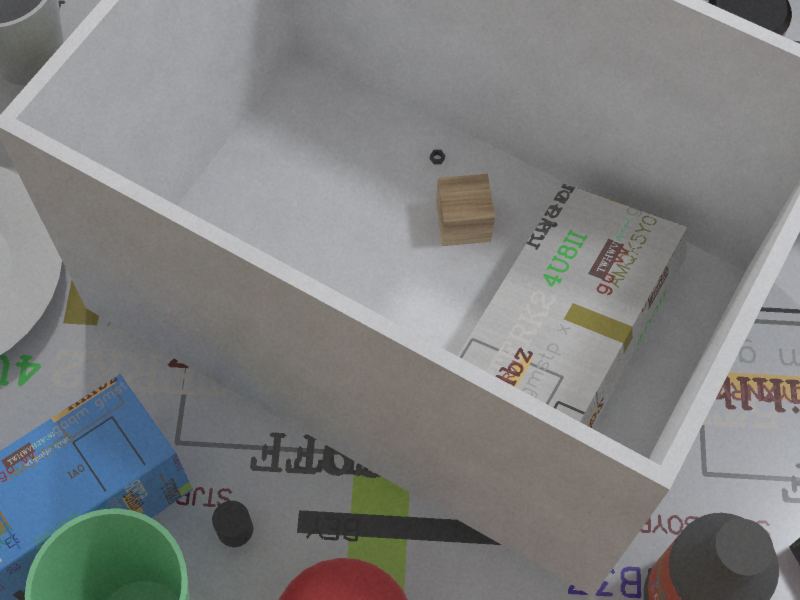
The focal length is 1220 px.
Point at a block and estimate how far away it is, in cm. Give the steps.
Pixel: (465, 209)
Edges: (462, 176), (468, 243)
Span in the image = √((468 − 462)² + (243 − 176)²) = 67 px
Physical span ≈ 4.6 cm
Depth = focal length × physical span / span in the image = 1220 × 4.6 / 67 = 83.8 cm
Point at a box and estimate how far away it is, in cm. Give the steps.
Pixel: (578, 302)
Edges: (516, 261), (645, 331)
Span in the image = √((645 − 516)² + (331 − 261)²) = 147 px
Physical span ≈ 9.4 cm
Depth = focal length × physical span / span in the image = 1220 × 9.4 / 147 = 78.0 cm
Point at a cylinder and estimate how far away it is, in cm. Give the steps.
Pixel: (232, 523)
Edges: (223, 502), (242, 544)
Span in the image = √((242 − 223)² + (544 − 502)²) = 46 px
Physical span ≈ 2.8 cm
Depth = focal length × physical span / span in the image = 1220 × 2.8 / 46 = 74.3 cm
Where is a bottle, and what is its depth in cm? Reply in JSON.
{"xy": [716, 562], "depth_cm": 63.7}
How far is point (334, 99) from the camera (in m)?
0.90
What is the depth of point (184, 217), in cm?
60.2
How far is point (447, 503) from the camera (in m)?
0.75
